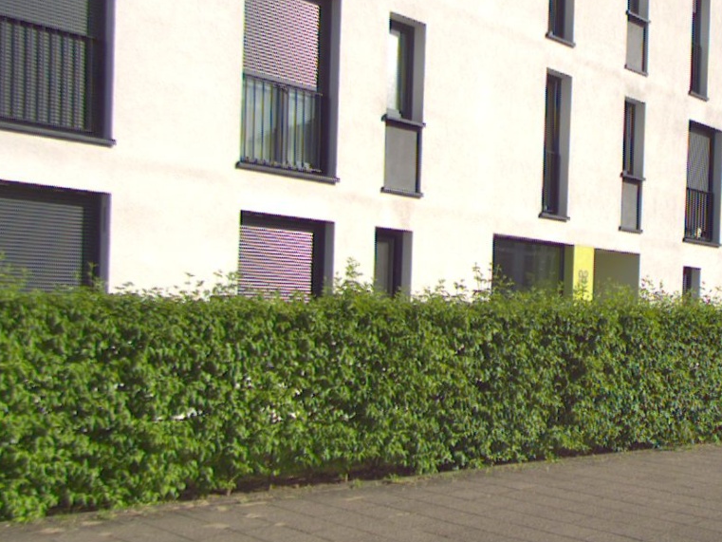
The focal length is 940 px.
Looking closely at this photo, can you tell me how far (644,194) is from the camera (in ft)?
56.2

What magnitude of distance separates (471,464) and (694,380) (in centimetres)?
306

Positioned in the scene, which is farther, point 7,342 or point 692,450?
point 692,450

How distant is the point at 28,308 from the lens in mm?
6184

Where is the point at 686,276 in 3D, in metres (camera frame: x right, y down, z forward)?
(6.48, 0.08, 18.08)

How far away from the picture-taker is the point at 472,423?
8230 millimetres

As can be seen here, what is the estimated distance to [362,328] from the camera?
756 cm

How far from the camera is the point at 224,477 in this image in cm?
720

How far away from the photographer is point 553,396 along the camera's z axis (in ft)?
28.6

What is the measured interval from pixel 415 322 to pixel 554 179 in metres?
8.66

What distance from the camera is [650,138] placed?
17.2 metres

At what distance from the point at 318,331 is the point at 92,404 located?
1.81 m

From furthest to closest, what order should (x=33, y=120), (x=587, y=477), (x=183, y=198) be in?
(x=183, y=198)
(x=33, y=120)
(x=587, y=477)

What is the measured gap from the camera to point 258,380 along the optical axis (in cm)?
716

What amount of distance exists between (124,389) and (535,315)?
12.2 feet

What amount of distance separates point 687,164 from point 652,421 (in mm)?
9861

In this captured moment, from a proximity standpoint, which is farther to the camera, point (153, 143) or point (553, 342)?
point (153, 143)

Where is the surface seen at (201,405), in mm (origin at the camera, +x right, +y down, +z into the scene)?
(-1147, 962, 7179)

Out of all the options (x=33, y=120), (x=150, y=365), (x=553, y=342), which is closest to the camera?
(x=150, y=365)

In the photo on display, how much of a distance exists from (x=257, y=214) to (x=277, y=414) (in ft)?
16.2

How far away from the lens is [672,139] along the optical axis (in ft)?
58.1

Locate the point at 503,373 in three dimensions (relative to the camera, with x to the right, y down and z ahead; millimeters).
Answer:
(1291, 892, 8410)

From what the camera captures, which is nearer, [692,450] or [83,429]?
[83,429]
